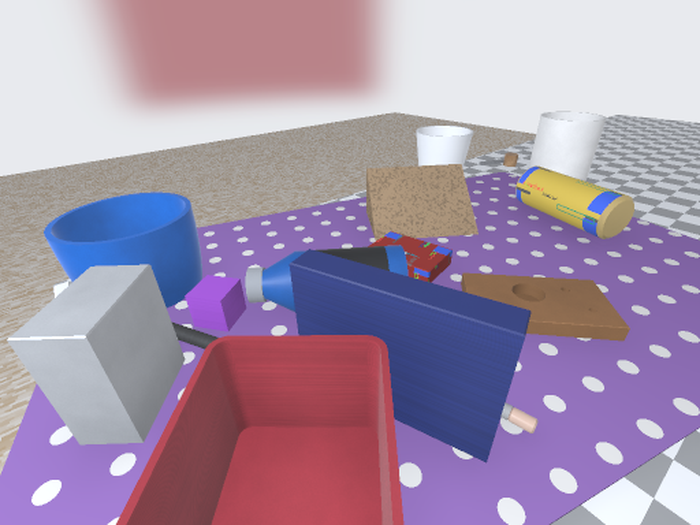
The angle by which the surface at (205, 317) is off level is 90 deg.
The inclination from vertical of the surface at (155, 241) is 1 deg.
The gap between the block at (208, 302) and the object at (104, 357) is 4 centimeters.
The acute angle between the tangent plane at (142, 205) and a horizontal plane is 89 deg.
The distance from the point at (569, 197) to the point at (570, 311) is 20 centimeters.
